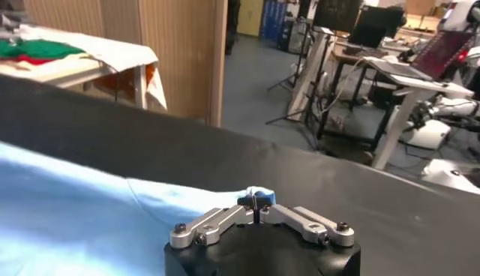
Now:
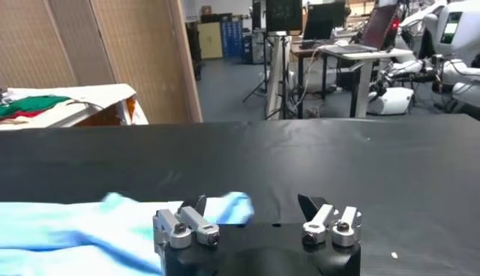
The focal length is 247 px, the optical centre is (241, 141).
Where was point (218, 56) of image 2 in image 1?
[254, 34]
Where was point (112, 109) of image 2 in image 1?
[129, 73]
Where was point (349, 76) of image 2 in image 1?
[385, 94]
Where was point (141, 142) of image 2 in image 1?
[141, 137]
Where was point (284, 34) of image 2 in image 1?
[331, 32]
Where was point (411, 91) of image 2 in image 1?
[448, 128]
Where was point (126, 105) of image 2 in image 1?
[144, 71]
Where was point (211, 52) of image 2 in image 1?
[248, 29]
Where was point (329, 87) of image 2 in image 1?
[360, 98]
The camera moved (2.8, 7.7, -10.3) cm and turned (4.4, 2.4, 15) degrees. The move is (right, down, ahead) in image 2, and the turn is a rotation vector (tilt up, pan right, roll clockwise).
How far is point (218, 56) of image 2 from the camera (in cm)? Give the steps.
Match in image 1: (254, 34)
Lens distortion: small
With the camera's turn undone = (254, 34) rotated by (-4.4, -2.4, -15) degrees = (219, 57)
Parallax in x = 219 − 218 = 1 px, too small to triangulate
Estimated depth ≈ 643.2 cm
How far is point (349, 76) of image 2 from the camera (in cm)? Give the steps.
Match in image 1: (385, 94)
Lens distortion: small
With the camera's turn undone = (385, 94) rotated by (-4.4, -2.4, -15) degrees = (355, 81)
Parallax in x = 355 − 349 = 6 px, too small to triangulate
Estimated depth ≈ 350.5 cm
